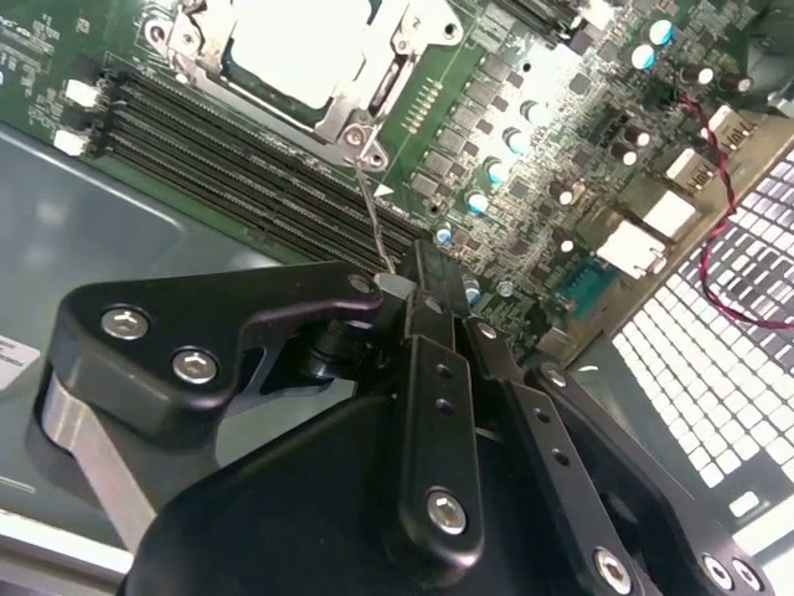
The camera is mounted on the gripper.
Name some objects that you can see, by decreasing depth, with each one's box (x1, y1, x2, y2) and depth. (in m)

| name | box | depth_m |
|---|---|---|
| green motherboard | [0, 0, 758, 341] | 0.205 |
| silver computer processor | [144, 0, 463, 171] | 0.186 |

